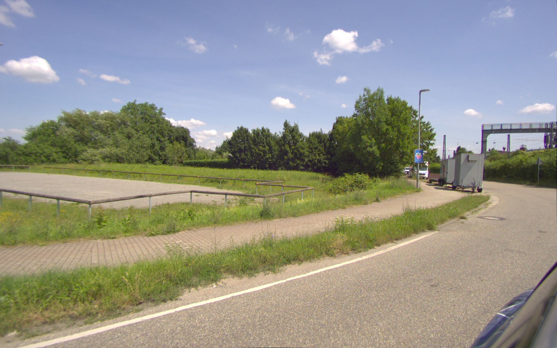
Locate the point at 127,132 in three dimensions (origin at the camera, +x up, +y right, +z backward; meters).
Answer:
(9.59, -38.50, -75.49)

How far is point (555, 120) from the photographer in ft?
159

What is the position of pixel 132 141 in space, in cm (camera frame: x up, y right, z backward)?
(694, -3583, -7258)

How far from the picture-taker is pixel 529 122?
50506 millimetres

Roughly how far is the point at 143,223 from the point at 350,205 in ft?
27.3

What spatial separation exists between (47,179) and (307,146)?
4142 cm

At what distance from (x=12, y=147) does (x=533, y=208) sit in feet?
235

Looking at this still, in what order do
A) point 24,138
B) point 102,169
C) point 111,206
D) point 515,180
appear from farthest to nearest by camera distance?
point 24,138 > point 102,169 > point 515,180 > point 111,206

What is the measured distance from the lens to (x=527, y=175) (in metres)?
32.9

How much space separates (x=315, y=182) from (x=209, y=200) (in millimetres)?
14841

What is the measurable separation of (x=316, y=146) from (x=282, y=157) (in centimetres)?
847

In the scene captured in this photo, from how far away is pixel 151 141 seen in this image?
78.3 m

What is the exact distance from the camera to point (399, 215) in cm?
858

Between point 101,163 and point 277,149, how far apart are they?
111 feet

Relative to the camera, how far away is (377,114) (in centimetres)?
2875

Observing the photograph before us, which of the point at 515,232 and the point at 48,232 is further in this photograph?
the point at 515,232

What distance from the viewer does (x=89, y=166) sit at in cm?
4958

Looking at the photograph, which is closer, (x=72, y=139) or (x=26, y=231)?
(x=26, y=231)

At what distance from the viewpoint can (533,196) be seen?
55.5ft

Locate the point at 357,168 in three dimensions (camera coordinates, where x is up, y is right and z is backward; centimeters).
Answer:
(27, 909, -3164)

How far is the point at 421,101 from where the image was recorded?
1922 cm

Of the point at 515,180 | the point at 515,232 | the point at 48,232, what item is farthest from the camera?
the point at 515,180

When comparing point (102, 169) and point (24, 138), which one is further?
point (24, 138)
